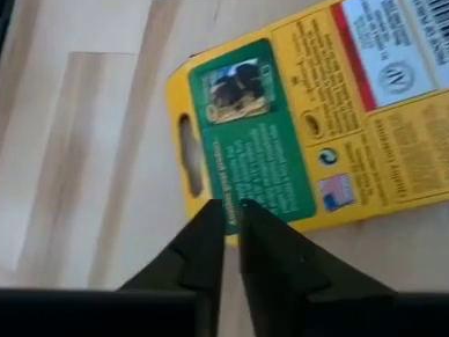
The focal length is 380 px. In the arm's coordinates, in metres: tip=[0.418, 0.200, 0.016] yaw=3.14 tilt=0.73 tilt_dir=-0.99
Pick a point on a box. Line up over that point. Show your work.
Box: pixel (373, 109)
Where the gripper would land: (258, 218)
Gap right in the image ≈ 0.040 m
Gap up in the image ≈ 0.030 m
Image right, in the arm's axes = (cos(yaw), sin(yaw)) = (cos(3.14), sin(3.14)) = (-1.000, 0.002)
Image up, in the arm's axes = (-sin(yaw), cos(yaw)) = (-0.002, -1.000)
Move = gap right * image right + gap up * image up = 0.040 * (-1.000, 0.002) + 0.030 * (-0.002, -1.000) = (-0.040, -0.030) m
New position = tip + move = (0.418, 0.200) + (-0.040, -0.030) = (0.378, 0.170) m
Length of the move = sqrt((-0.040)^2 + (-0.030)^2) = 0.050 m
Lined up already (within 0.02 m)? 0.050 >= 0.02, so no
